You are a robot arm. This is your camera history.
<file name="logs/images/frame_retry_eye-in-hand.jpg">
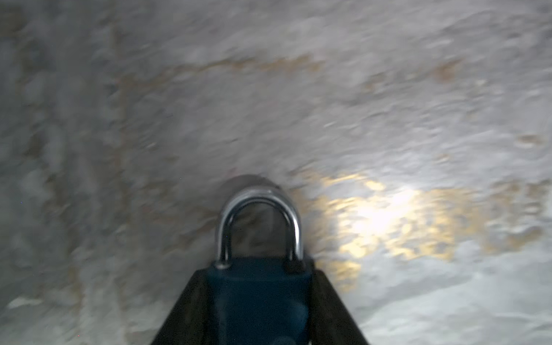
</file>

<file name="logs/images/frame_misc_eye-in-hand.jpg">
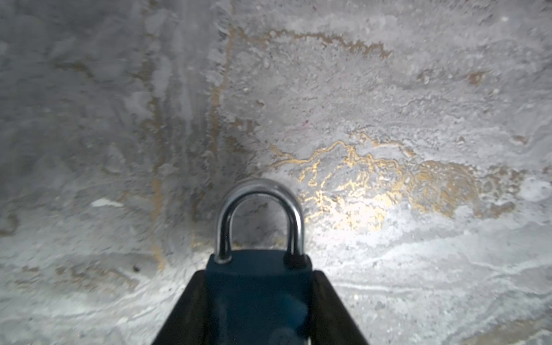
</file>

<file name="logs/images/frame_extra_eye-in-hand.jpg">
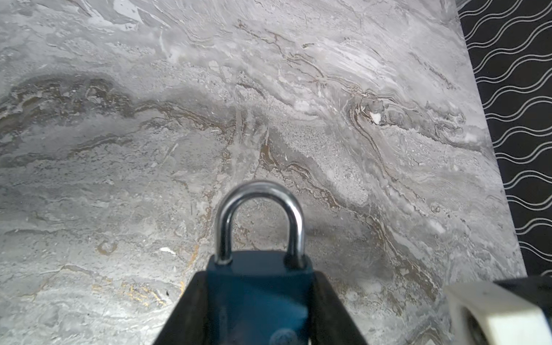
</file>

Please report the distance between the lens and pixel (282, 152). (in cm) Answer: 30.4 cm.
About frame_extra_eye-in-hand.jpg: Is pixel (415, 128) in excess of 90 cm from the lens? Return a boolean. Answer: False
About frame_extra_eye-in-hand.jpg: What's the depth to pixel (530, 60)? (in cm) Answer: 48.7 cm.
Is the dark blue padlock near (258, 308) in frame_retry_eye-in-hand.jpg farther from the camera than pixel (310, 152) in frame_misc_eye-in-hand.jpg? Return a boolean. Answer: False
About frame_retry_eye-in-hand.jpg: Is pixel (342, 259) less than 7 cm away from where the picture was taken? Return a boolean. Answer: False
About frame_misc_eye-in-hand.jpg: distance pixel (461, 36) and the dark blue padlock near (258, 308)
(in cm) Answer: 14.2 cm.
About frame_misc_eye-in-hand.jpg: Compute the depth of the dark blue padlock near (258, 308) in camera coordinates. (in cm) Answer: 8.6 cm.
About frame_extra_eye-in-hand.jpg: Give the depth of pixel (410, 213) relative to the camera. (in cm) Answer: 37.7 cm.
